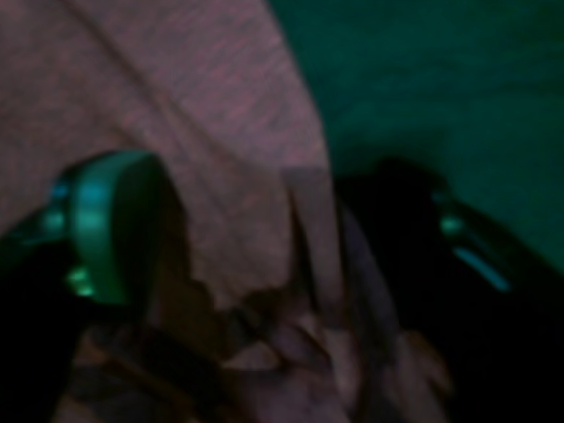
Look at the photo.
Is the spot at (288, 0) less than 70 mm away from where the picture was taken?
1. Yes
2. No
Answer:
2. No
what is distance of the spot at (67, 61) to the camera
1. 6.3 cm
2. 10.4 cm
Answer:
2. 10.4 cm
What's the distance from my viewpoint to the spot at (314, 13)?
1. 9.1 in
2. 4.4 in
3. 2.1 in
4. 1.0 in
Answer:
2. 4.4 in
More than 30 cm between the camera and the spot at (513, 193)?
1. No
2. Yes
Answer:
1. No
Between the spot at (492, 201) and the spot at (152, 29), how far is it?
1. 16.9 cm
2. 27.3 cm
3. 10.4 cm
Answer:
3. 10.4 cm
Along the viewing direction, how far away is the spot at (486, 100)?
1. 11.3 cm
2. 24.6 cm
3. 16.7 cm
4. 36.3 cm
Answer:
1. 11.3 cm
